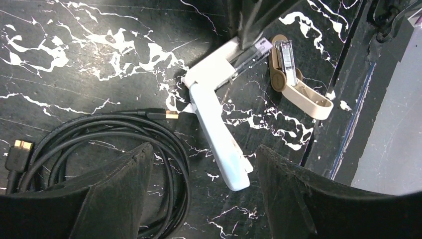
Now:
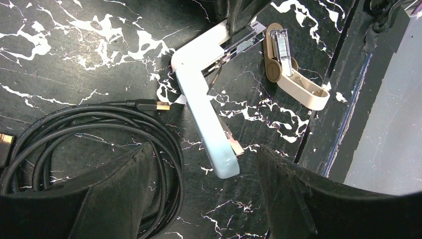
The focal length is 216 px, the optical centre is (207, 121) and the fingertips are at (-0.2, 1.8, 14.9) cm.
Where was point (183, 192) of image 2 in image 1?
[190, 198]
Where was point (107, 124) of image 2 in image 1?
[118, 132]
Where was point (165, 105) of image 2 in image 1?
[174, 114]
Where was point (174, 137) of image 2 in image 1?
[182, 145]
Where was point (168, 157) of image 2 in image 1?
[176, 163]
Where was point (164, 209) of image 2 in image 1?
[172, 215]
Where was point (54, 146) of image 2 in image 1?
[69, 152]
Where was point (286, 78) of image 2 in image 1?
[291, 88]
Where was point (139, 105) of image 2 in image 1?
[149, 114]
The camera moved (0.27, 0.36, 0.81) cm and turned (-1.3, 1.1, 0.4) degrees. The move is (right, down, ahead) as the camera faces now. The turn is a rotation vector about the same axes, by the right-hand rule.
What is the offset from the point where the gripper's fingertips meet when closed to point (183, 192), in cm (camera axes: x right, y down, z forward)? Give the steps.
Same point in image 1: (190, 198)
Lens distortion: small
Without the rotation = (190, 198) rotated by (1.3, -1.1, -0.4) degrees = (186, 193)
Disparity in x = 186 - 183 = 3 px, too small to triangulate
Depth ≈ 22.3 cm
Right of the camera = (x - centre x) * depth / focal length = (183 - 207) * 22.3 / 216 = -2.5 cm
Down from the camera = (y - centre y) * depth / focal length = (192 - 121) * 22.3 / 216 = 7.3 cm
Offset = (right, down, depth) - fingertips = (-2.5, 7.3, 22.3) - (-0.2, 1.8, 14.9) = (-2.3, 5.5, 7.4) cm
Between the fingers? no
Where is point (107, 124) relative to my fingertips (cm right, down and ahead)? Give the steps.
Same point in image 1: (118, 132)
Lens distortion: small
Without the rotation = (118, 132) rotated by (1.3, -1.1, -0.4) degrees = (113, 128)
Disparity in x = 113 - 107 = 6 px, too small to triangulate
Depth ≈ 18.4 cm
Right of the camera = (x - centre x) * depth / focal length = (107 - 207) * 18.4 / 216 = -8.5 cm
Down from the camera = (y - centre y) * depth / focal length = (124 - 121) * 18.4 / 216 = 0.3 cm
Offset = (right, down, depth) - fingertips = (-8.5, 0.3, 18.4) - (-0.2, 1.8, 14.9) = (-8.3, -1.5, 3.5) cm
Between the fingers? no
